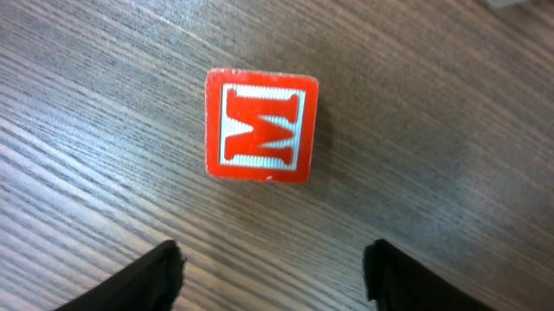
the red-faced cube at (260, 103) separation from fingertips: 5.2cm
